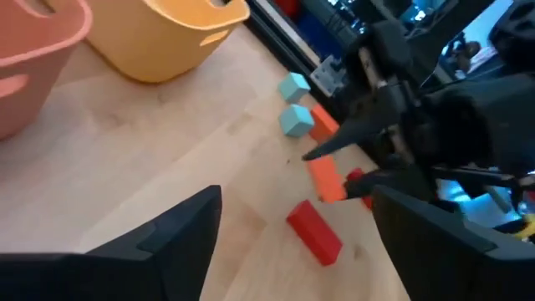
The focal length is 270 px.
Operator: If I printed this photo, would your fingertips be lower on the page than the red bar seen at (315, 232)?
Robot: No
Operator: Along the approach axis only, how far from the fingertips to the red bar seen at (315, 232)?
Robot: ~12.5 cm
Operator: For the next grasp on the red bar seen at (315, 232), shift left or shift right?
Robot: Right
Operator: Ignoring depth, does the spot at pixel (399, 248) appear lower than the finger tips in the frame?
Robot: Yes
